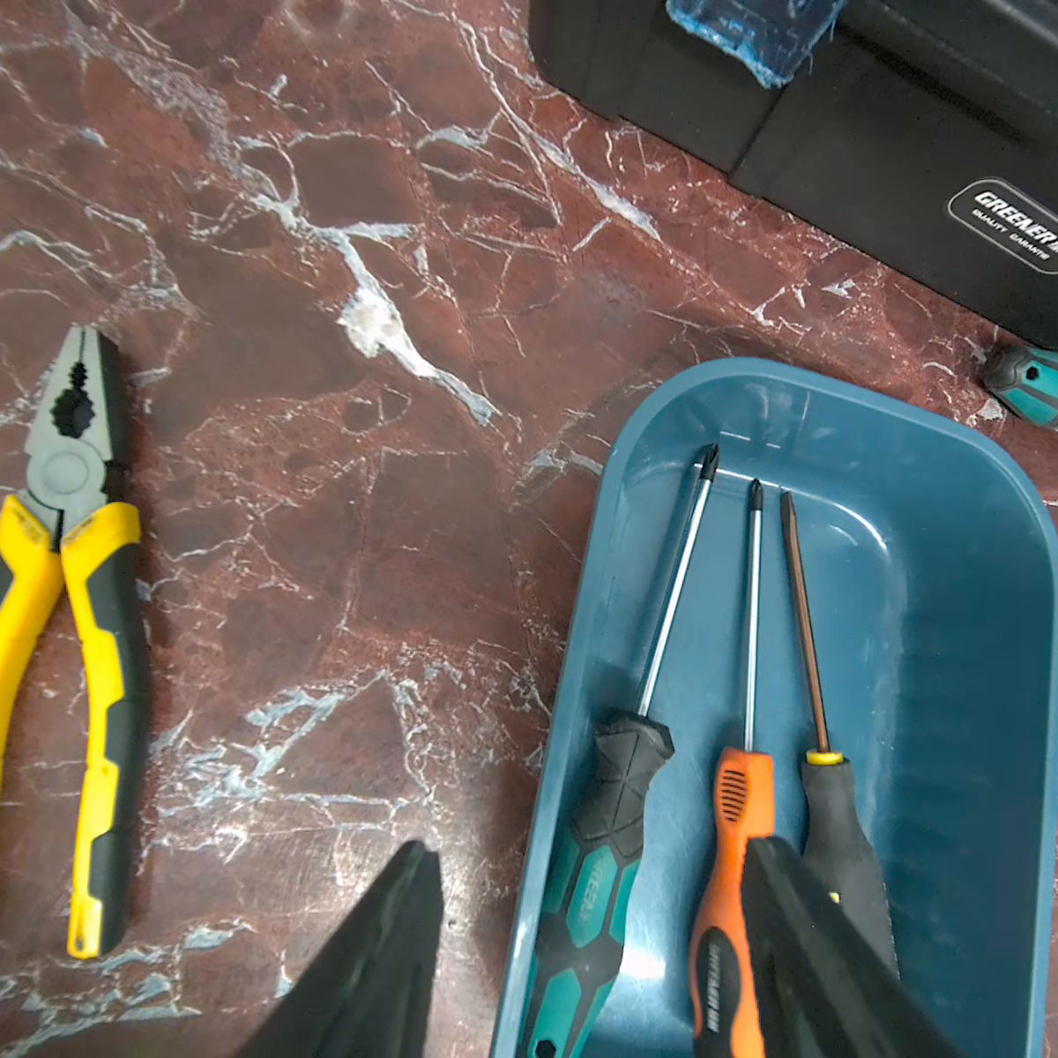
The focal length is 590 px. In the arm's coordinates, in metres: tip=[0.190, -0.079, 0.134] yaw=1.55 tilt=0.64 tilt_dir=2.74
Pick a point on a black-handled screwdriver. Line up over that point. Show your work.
Black-handled screwdriver: pixel (601, 843)
Where the gripper would land: (497, 717)
Offset right in the picture ≈ 0.031 m
Offset up in the picture ≈ -0.033 m
Picture right, in the arm's axes = (cos(yaw), sin(yaw)) = (cos(1.55), sin(1.55)) = (0.021, 1.000)
Picture up, in the arm's axes = (-sin(yaw), cos(yaw)) = (-1.000, 0.021)
Move = offset right · picture right + offset up · picture up = 0.031 · (0.021, 1.000) + (-0.033) · (-1.000, 0.021) = (0.034, 0.030) m
Goal = tip + move = (0.190, -0.079) + (0.034, 0.030) = (0.224, -0.049) m
Distance to move = √(0.034² + 0.030²) = 0.045 m
Lined up already (within 0.02 m)? 0.045 ≥ 0.02, so no
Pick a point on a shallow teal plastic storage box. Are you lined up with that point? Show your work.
Shallow teal plastic storage box: pixel (924, 523)
Where the gripper would land: (497, 717)
Offset right in the picture ≈ 0.166 m
Offset up in the picture ≈ 0.068 m
Picture right, in the arm's axes = (cos(yaw), sin(yaw)) = (cos(1.55), sin(1.55)) = (0.021, 1.000)
Picture up, in the arm's axes = (-sin(yaw), cos(yaw)) = (-1.000, 0.021)
Move = offset right · picture right + offset up · picture up = 0.166 · (0.021, 1.000) + 0.068 · (-1.000, 0.021) = (-0.065, 0.167) m
Goal = tip + move = (0.190, -0.079) + (-0.065, 0.167) = (0.125, 0.088) m
Distance to move = √((-0.065)² + 0.167²) = 0.179 m
Lined up (within 0.02 m)? 0.179 ≥ 0.02, so no
